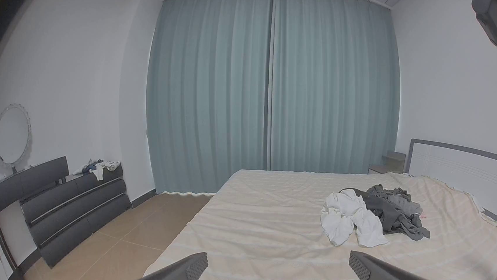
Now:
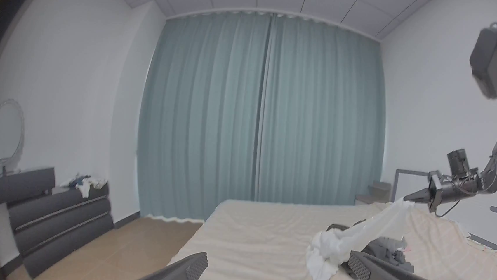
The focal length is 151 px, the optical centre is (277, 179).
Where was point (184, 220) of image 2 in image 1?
[199, 194]
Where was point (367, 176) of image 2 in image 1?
[381, 146]
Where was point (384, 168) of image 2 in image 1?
[398, 138]
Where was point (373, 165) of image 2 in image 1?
[386, 135]
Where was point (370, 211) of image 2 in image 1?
[384, 180]
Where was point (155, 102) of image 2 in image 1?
[161, 81]
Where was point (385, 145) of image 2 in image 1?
[399, 114]
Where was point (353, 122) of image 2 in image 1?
[366, 89]
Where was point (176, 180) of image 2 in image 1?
[189, 156]
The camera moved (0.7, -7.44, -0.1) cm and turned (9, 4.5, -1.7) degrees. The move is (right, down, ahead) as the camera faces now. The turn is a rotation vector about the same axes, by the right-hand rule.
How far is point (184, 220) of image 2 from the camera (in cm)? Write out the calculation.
Same point in image 1: (199, 194)
Lens distortion: too large to triangulate
Depth by eye ≈ 172.8 cm
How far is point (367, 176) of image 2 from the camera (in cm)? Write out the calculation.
Same point in image 1: (381, 146)
Lens distortion: too large to triangulate
Depth by eye ≈ 189.9 cm
